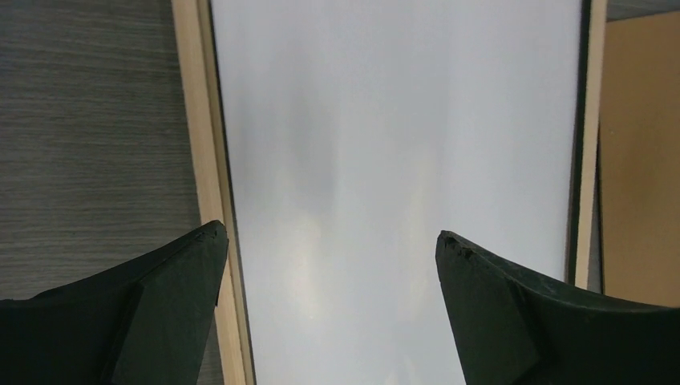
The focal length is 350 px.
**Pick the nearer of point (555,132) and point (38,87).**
The nearer one is point (38,87).

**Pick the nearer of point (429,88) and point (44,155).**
The nearer one is point (44,155).

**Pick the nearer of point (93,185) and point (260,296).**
The nearer one is point (93,185).

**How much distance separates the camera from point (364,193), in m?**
Point (364,193) sits about 0.280 m away.

